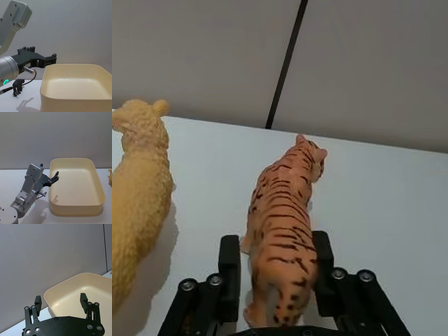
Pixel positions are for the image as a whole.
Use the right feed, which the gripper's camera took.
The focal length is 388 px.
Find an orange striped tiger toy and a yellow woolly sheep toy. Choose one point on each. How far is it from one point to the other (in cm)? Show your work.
Orange striped tiger toy: at (281, 239), depth ≈ 15.3 cm
Yellow woolly sheep toy: at (124, 209), depth ≈ 13.2 cm
Difference in the image plane ≈ 5.6 cm
Depth difference = 15.3 - 13.2 = 2.1 cm
Distance = sqrt(difference in the image plane^2 + depth difference^2) = sqrt(5.6^2 + 2.1^2) = 6.0 cm
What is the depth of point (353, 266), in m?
0.201
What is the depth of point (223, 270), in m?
0.156
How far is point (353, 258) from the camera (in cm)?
20.5
